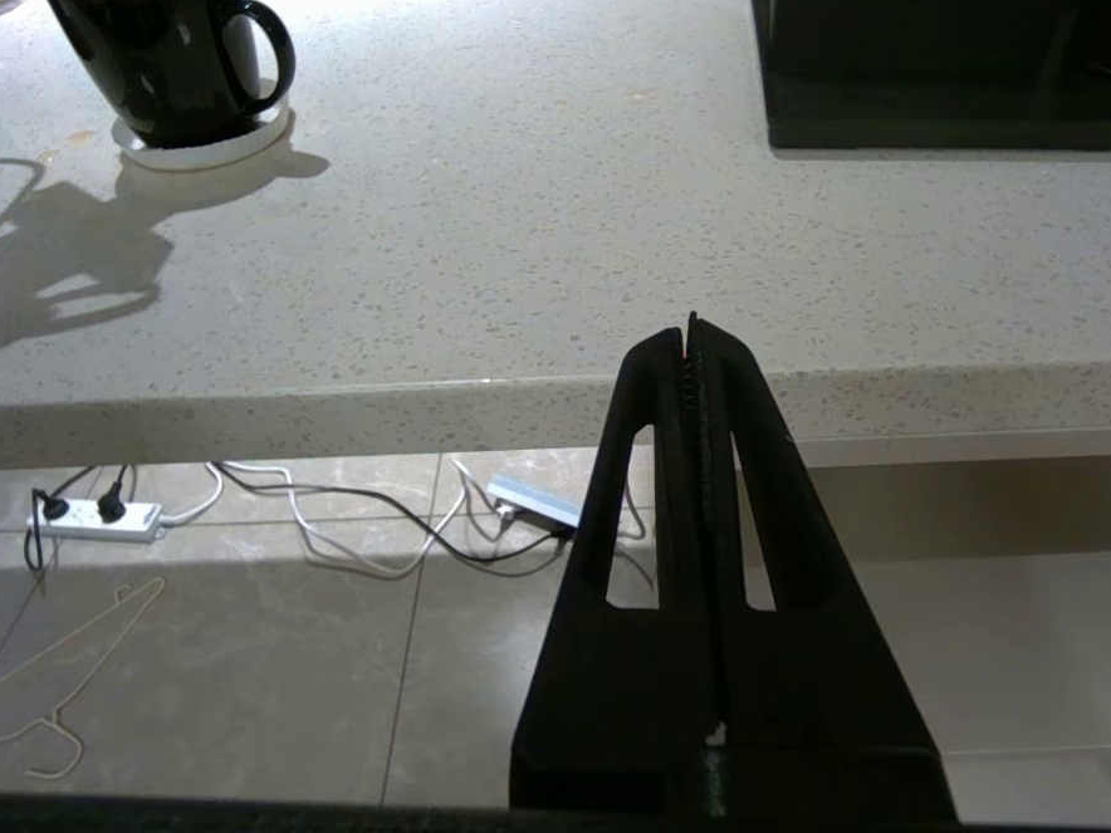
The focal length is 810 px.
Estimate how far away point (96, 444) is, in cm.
30.7
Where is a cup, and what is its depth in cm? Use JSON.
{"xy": [158, 43], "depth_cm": 40.1}
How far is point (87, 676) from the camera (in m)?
1.043
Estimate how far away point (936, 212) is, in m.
0.382
